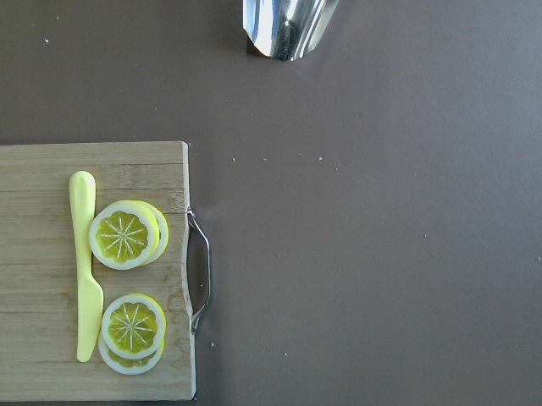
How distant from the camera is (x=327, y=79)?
0.364 m

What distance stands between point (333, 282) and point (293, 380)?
10.2 centimetres

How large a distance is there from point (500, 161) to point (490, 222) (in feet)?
0.189

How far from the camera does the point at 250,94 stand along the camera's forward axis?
36.5 cm

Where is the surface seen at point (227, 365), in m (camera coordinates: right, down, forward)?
(-0.043, 0.158, 0.375)

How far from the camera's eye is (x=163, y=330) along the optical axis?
0.351 m

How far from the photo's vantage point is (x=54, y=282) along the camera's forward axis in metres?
0.359

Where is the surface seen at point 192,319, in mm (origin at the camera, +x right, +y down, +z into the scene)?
(-74, 110, 367)

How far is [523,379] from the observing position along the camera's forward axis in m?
0.372

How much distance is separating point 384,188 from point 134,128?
242 millimetres

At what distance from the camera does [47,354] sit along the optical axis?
0.363 metres

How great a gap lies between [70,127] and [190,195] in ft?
0.428

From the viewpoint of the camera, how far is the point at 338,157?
36.7 centimetres

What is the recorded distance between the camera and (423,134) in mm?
365

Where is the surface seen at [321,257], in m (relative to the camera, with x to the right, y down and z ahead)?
(0.047, 0.053, 0.370)

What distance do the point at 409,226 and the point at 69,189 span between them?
0.311 metres

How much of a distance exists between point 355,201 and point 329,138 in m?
0.064

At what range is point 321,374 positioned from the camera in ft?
1.229
